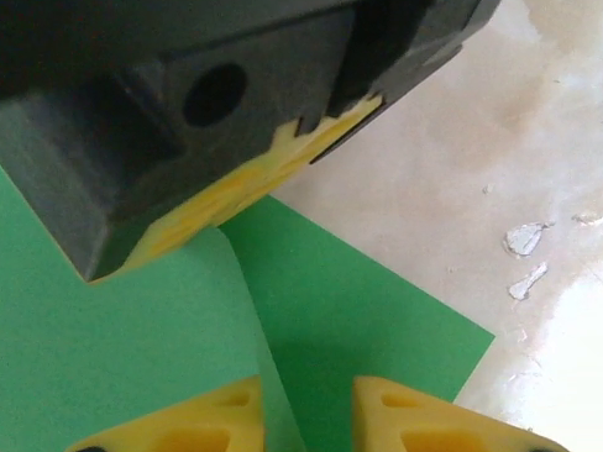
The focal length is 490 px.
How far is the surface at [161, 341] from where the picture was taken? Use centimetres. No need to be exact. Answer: The depth is 13 cm.
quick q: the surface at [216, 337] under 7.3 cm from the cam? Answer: no
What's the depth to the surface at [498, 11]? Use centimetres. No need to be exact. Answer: The camera is 12 cm from the surface at [498, 11].
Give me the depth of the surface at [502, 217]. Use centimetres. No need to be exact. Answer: I'd say 11 cm.
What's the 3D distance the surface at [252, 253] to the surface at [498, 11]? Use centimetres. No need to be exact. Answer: About 9 cm apart.
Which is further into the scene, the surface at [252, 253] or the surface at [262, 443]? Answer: I'd go with the surface at [252, 253].
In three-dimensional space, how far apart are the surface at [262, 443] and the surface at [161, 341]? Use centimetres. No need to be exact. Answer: Straight line: 7 cm.
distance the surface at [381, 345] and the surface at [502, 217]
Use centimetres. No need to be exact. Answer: My estimate is 4 cm.
